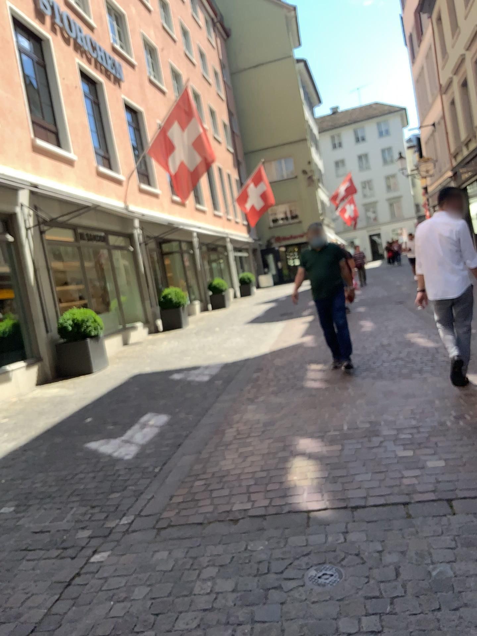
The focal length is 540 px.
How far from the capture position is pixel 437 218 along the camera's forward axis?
451 cm

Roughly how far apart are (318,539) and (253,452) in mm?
1384

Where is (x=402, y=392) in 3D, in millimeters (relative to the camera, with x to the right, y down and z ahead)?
(1398, 655, 4617)

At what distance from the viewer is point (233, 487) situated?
3.31 meters

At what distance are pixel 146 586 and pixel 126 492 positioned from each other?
1195 mm

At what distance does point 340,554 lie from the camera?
2.35 m

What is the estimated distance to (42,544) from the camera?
3.00m

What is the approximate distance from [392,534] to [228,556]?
2.49 ft

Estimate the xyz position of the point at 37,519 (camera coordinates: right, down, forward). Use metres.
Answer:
(-1.26, 1.26, 3.35)

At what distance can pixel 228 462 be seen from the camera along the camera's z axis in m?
3.76

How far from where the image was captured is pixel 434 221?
4.54m

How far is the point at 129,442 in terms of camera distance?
4629 mm

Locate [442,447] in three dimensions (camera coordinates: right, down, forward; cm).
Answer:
(126, 81, 334)

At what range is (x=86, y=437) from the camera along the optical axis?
16.3ft

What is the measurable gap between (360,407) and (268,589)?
2422 mm

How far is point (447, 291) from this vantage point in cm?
446

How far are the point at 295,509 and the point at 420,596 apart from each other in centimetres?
96
